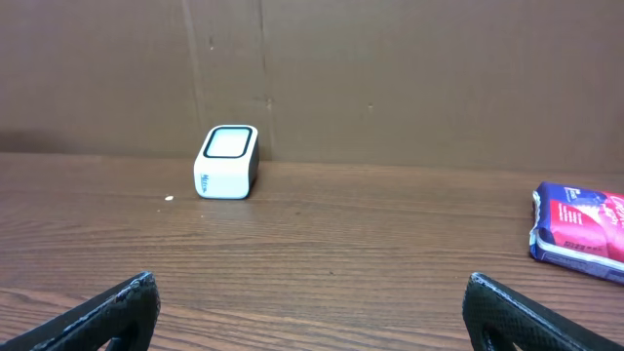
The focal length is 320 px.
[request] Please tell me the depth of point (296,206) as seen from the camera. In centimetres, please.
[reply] 49.5 centimetres
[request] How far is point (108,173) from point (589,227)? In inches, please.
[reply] 29.9 inches
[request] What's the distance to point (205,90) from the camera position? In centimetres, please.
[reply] 62.3 centimetres
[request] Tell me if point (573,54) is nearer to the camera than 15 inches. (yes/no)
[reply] no
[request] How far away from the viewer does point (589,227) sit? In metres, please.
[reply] 0.335 metres
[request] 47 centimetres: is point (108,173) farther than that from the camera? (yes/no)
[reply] yes
